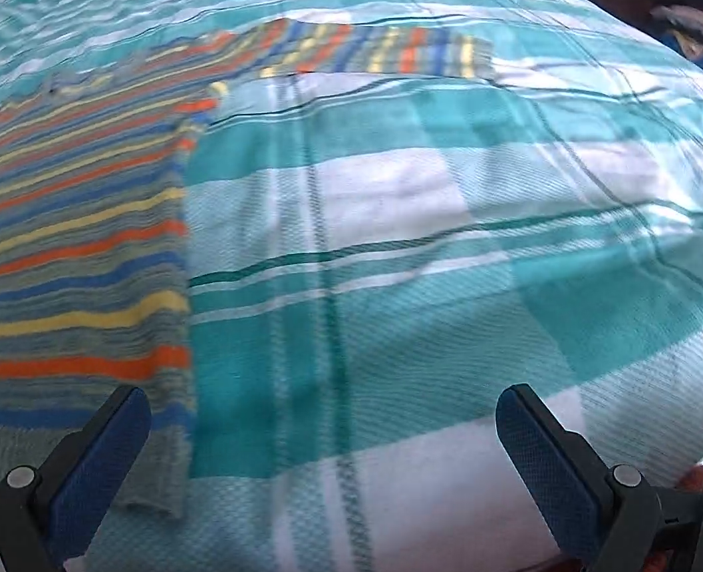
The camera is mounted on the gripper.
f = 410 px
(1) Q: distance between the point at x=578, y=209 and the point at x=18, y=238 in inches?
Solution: 13.3 inches
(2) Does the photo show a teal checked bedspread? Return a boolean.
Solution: true
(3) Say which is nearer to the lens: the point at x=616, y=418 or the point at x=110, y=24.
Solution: the point at x=616, y=418
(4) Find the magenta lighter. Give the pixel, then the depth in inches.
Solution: I can't tell, because I don't see any magenta lighter.
